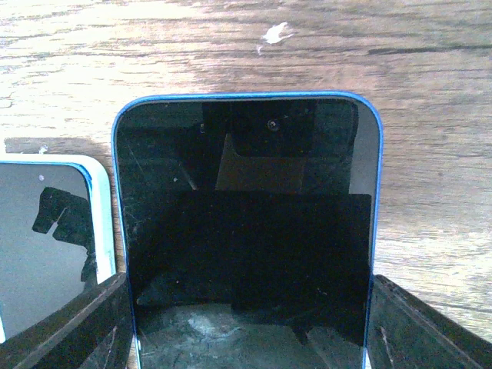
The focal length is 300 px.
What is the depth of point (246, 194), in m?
0.08
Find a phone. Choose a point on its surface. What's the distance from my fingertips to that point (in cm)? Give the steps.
Where the fingertips would meet: pixel (249, 292), depth ≈ 9.5 cm
Phone: pixel (248, 190), depth ≈ 8.0 cm
Forward = object depth - fingertip depth = 8.0 - 9.5 = -1.5 cm
Right of the fingertips ≈ 0.0 cm
Down from the fingertips ≈ -3.3 cm
Straight-line distance = sqrt(forward^2 + right^2 + down^2) = sqrt((-1.5)^2 + 0.0^2 + (-3.3)^2) = 3.6 cm
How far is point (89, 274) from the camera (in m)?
0.15
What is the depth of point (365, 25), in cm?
11.5
